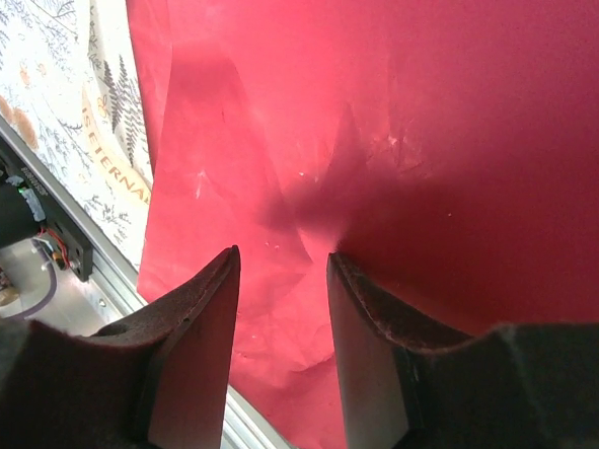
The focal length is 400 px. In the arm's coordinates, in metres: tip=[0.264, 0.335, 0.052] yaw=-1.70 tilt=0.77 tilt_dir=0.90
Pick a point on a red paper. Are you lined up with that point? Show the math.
Red paper: at (417, 97)
Going straight down, the gripper lands at: (308, 239)
Error right in the image ≈ 0.033 m
Error up in the image ≈ 0.062 m
Image right, in the arm's axes = (cos(yaw), sin(yaw)) = (cos(-1.70), sin(-1.70)) = (-0.129, -0.992)
Image up, in the arm's axes = (-sin(yaw), cos(yaw)) = (0.992, -0.129)
Move = error right · image right + error up · image up = 0.033 · (-0.129, -0.992) + 0.062 · (0.992, -0.129) = (0.057, -0.041) m
Goal = tip + move = (0.264, 0.335) + (0.057, -0.041) = (0.321, 0.294) m
Length of the move = √(0.057² + (-0.041)²) = 0.070 m
Lined up (within 0.02 m)? 0.070 ≥ 0.02, so no
